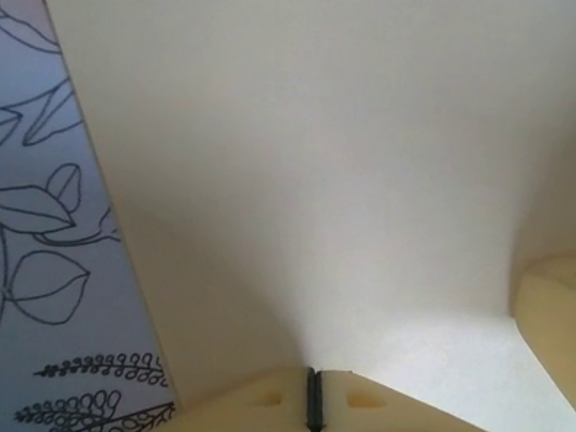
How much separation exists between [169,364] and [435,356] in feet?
0.181

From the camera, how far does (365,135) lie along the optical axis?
3.69 inches

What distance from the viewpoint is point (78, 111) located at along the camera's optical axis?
0.226 feet

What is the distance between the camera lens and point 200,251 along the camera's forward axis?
82mm

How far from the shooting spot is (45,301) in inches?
2.79

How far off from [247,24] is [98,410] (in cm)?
5.7

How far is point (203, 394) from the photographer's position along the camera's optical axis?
86mm

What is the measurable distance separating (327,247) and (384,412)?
0.028 meters

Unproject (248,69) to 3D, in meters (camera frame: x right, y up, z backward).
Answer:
(-0.006, 0.021, -0.081)

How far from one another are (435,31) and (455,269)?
0.146 ft

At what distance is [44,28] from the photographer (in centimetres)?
6.5

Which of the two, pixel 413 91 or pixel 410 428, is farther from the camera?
pixel 413 91

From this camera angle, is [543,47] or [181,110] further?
[543,47]

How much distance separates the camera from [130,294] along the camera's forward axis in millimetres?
77

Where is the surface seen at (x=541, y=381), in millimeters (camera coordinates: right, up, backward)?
(57, -37, -127)

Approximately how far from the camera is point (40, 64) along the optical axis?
0.066m

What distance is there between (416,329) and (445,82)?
0.151 ft

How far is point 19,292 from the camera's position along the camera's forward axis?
0.069 m

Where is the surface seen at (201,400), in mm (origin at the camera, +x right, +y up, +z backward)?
(-13, -27, -86)

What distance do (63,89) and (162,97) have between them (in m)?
0.012

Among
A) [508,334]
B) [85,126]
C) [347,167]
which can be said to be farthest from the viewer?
[508,334]

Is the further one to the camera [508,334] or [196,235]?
[508,334]

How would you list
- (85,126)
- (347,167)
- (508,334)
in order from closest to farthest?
1. (85,126)
2. (347,167)
3. (508,334)
